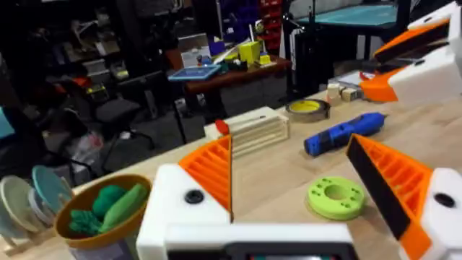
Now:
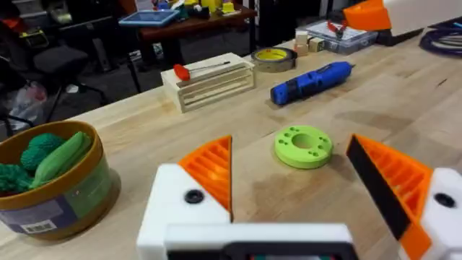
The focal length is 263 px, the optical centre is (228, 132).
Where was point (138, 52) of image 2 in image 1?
[183, 100]
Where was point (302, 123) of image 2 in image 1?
[334, 174]
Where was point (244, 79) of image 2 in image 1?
[279, 131]
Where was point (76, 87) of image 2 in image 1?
[128, 133]
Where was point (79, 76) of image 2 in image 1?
[131, 124]
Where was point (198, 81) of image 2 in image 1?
[236, 135]
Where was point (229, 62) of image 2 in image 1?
[265, 116]
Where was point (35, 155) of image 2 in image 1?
[103, 204]
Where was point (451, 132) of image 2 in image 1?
out of view
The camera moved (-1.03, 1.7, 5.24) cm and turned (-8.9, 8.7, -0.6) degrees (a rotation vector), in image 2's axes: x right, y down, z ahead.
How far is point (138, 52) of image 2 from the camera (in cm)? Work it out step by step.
Same point in image 1: (183, 100)
Lens distortion: small
Corrected for the turn = (183, 100) rotated by (8.9, -8.7, 0.6) degrees = (139, 54)
Parallax in y = 54 - 52 = 2 px, too small to triangulate
Estimated depth ≈ 328.1 cm
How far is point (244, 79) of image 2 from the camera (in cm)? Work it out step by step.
Same point in image 1: (279, 131)
Lens distortion: small
Corrected for the turn = (279, 131) rotated by (8.9, -8.7, 0.6) degrees = (239, 90)
Parallax in y = 90 - 79 = 11 px
Pixels from centre = 90 - 132 = -42 px
Depth = (focal length * move down - pixels from centre * move ahead) / parallax = (263 * 1.7 - (-42) * 5.24) / 11 = (447.1 - (-220.08)) / 11 = 667.18 / 11 = 60.7 cm
